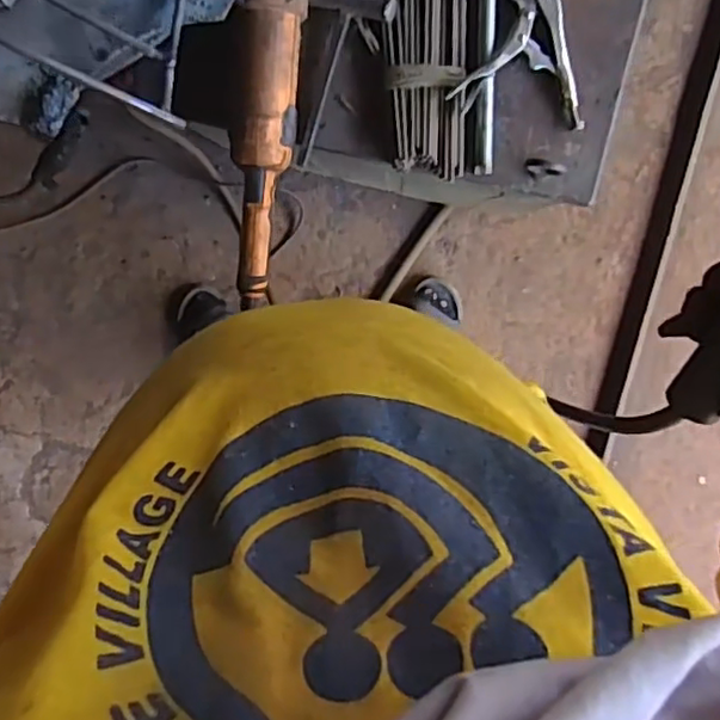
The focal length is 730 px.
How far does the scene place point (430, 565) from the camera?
228 mm

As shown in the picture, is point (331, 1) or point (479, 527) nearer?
point (479, 527)

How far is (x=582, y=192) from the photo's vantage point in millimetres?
732

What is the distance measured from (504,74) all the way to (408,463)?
562 millimetres

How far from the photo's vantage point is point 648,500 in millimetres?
1332

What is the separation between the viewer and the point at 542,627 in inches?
8.53

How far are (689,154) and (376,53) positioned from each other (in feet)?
2.382

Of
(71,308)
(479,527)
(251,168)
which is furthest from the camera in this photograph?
(71,308)

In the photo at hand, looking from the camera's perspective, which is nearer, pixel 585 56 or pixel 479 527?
pixel 479 527

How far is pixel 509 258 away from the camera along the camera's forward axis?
4.158 ft

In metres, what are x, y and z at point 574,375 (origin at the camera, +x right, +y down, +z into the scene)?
(0.370, 0.018, 1.298)

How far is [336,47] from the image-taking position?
0.715 metres

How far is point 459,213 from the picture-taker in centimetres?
124.9

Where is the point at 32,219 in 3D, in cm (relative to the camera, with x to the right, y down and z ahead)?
(-57.8, -25.3, 122.5)

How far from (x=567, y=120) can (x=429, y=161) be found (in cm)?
14.2

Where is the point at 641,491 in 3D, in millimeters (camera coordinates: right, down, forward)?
(489, 221, 1335)

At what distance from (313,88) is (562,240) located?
666 millimetres

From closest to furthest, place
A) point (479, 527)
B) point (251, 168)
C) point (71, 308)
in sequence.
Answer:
point (479, 527)
point (251, 168)
point (71, 308)

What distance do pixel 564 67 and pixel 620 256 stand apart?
0.611 meters

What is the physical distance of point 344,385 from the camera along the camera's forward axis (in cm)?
28.7

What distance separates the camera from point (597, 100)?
713 millimetres

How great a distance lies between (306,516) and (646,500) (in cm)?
122.9
